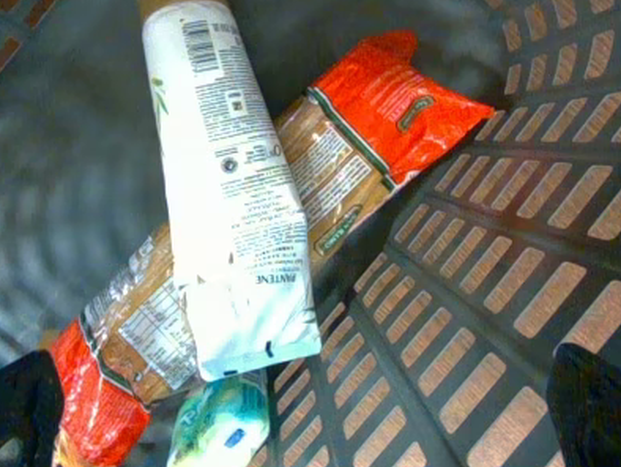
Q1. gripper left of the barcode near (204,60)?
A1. no

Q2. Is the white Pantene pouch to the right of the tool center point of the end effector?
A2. no

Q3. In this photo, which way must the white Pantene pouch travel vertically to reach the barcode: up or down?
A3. up

